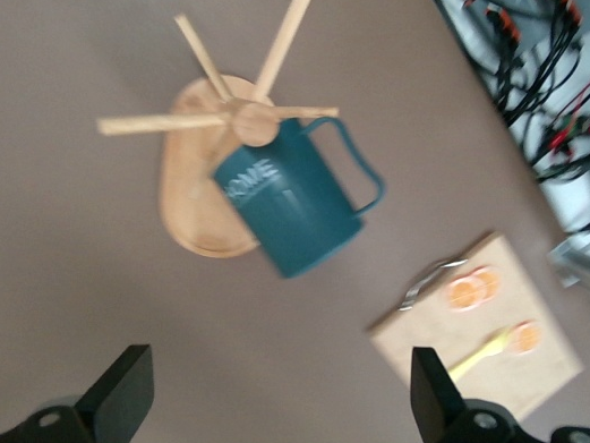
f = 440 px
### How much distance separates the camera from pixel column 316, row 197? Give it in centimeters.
30.0 centimeters

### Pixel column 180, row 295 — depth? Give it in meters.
0.570 meters

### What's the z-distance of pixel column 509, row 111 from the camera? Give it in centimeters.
59.1 centimeters

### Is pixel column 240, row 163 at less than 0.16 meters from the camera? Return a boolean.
false

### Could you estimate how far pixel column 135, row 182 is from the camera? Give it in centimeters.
51.9 centimeters

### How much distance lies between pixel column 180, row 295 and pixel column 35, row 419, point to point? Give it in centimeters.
47.0 centimeters

